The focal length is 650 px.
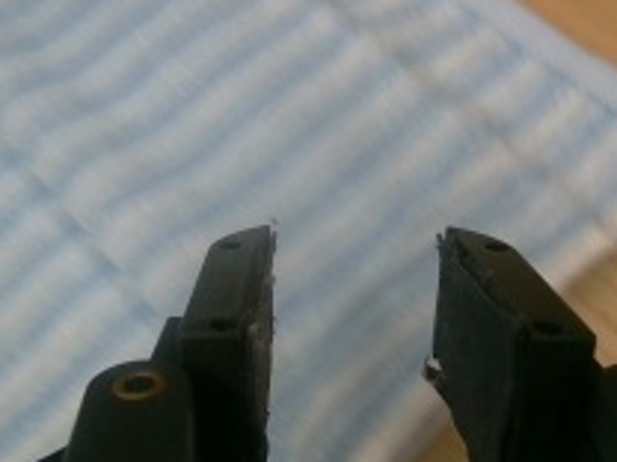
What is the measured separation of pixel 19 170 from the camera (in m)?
0.21

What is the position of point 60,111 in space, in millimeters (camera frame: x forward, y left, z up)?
(223, 86, 42)

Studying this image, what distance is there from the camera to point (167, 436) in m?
0.06

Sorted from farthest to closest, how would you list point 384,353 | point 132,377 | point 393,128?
point 393,128, point 384,353, point 132,377

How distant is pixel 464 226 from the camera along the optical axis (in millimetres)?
194

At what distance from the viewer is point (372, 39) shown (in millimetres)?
227

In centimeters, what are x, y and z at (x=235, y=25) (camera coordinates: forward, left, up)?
(23.4, 2.6, 7.4)

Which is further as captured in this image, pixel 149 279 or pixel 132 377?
pixel 149 279

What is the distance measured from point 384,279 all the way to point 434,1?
0.352 ft

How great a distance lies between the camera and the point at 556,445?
7.8 cm

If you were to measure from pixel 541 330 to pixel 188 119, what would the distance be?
164mm

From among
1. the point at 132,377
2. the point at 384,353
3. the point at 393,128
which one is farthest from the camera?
the point at 393,128

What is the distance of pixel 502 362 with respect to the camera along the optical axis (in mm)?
79

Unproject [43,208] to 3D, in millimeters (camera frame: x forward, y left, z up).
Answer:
(207, 86, 7)

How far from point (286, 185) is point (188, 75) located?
5.7 cm

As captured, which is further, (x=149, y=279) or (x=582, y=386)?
(x=149, y=279)

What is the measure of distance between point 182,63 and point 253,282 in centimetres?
15.8

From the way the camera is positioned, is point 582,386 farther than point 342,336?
No

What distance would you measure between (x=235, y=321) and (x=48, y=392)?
0.13 metres

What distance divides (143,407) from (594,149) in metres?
0.18

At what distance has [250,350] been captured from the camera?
77 millimetres

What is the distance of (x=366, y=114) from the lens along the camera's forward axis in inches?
8.41

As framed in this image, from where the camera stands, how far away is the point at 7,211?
207 millimetres
